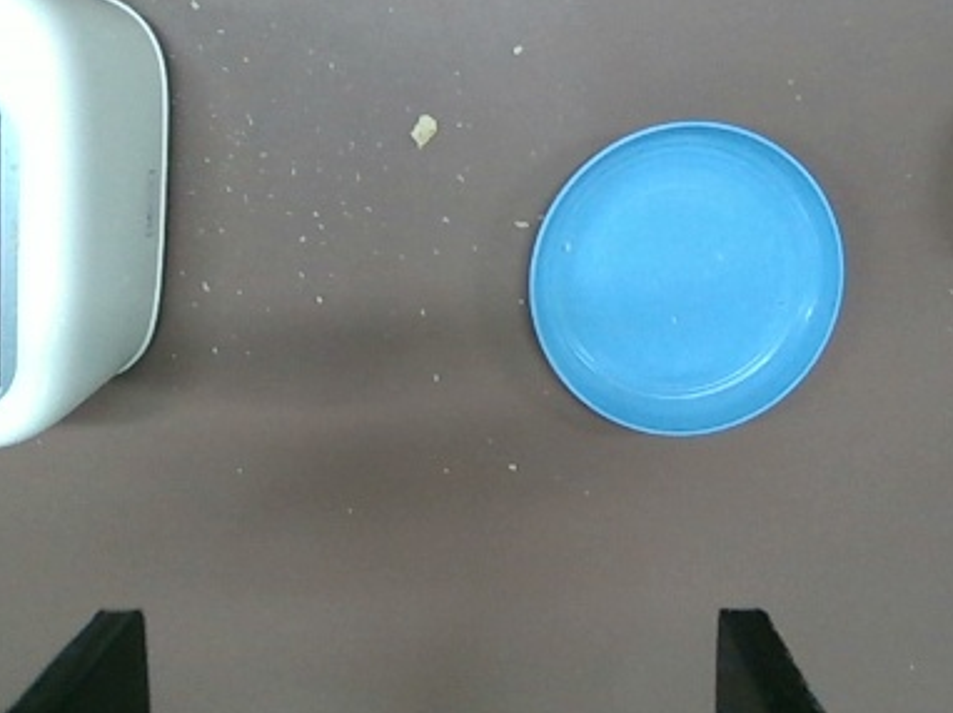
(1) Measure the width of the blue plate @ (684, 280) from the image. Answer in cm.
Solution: 19.8
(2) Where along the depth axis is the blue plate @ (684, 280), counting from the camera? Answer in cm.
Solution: 61.8
